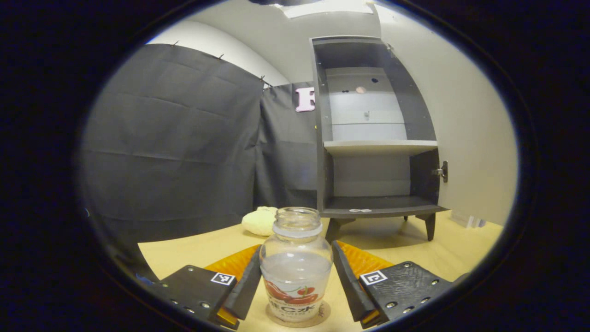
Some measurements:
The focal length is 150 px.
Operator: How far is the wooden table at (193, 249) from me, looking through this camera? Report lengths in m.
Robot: 0.30 m.
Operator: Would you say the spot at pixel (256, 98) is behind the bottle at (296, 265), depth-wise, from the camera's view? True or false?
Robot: True.
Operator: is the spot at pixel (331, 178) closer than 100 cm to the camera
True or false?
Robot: True.
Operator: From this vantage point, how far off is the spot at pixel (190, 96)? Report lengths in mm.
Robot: 699 mm.
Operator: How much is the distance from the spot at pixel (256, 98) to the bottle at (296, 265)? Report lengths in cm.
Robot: 149 cm.
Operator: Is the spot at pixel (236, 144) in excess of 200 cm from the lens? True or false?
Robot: False.
